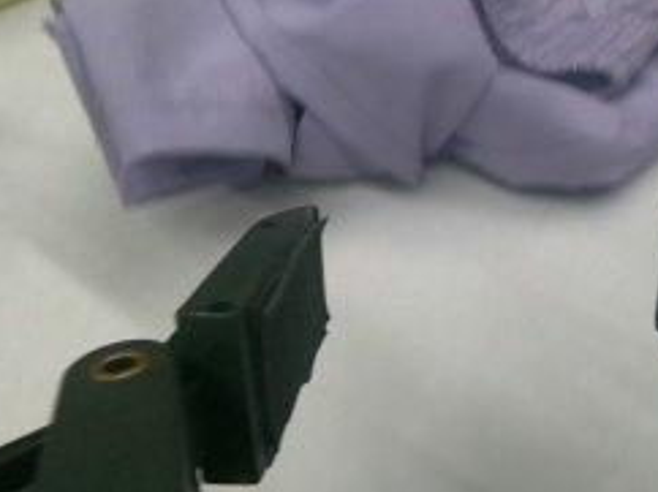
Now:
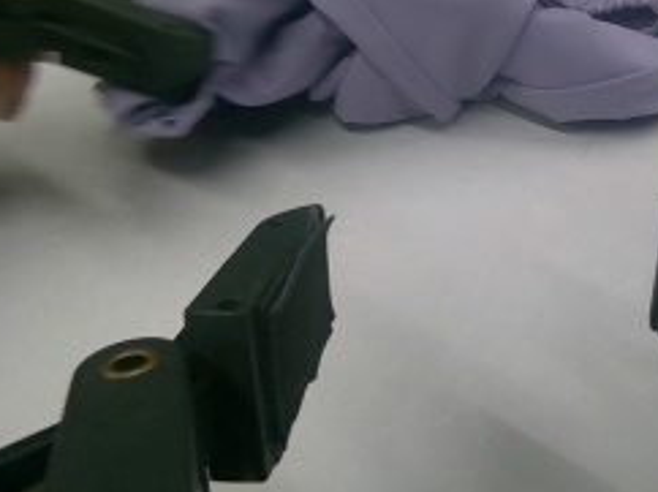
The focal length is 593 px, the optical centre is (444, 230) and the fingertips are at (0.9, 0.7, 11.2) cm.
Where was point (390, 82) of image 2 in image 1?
[342, 142]
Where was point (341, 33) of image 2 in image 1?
[294, 91]
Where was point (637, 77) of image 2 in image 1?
[590, 145]
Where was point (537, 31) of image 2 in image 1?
[496, 97]
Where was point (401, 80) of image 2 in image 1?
[354, 139]
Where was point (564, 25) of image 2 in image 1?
[521, 90]
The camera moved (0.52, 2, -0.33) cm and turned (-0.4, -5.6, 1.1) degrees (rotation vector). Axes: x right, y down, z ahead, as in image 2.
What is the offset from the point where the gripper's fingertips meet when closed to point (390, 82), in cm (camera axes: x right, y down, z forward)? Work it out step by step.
In image 1: (342, 142)
Lens distortion: small
With the camera's turn undone = (342, 142) rotated by (0.4, 5.6, -1.1) degrees = (399, 140)
Shift in y = 140 - 82 = 58 px
Pixels from centre = 140 - 230 = -90 px
Depth = (focal length * move down - pixels from centre * move ahead) / shift = (593 * 2 - (-90) * (-0.33)) / 58 = (1186 - 29.7) / 58 = 1156.3 / 58 = 19.9 cm
Right of the camera = (x - centre x) * depth / focal length = (390 - 444) * 19.9 / 593 = -1.8 cm
Down from the camera = (y - centre y) * depth / focal length = (82 - 230) * 19.9 / 593 = -5.0 cm
From the fingertips = (right, down, depth) - fingertips = (-1.8, -5.0, 19.9) - (0.9, 0.7, 11.2) = (-2.7, -5.7, 8.7) cm
Between the fingers? no
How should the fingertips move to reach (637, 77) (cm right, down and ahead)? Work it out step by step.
In image 1: (590, 145)
Lens distortion: small
With the camera's turn undone = (590, 145) rotated by (0.4, 5.6, -1.1) degrees = (652, 135)
Shift in y = 135 - 77 = 58 px
Pixels from centre = 135 - 230 = -95 px
Depth = (focal length * move down - pixels from centre * move ahead) / shift = (593 * 2 - (-95) * (-0.33)) / 58 = (1186 - 31.35) / 58 = 1154.65 / 58 = 19.9 cm
Right of the camera = (x - centre x) * depth / focal length = (637 - 444) * 19.9 / 593 = 6.5 cm
Down from the camera = (y - centre y) * depth / focal length = (77 - 230) * 19.9 / 593 = -5.1 cm
From the fingertips = (right, down, depth) - fingertips = (6.5, -5.1, 19.9) - (0.9, 0.7, 11.2) = (5.6, -5.8, 8.7) cm
Between the fingers? no
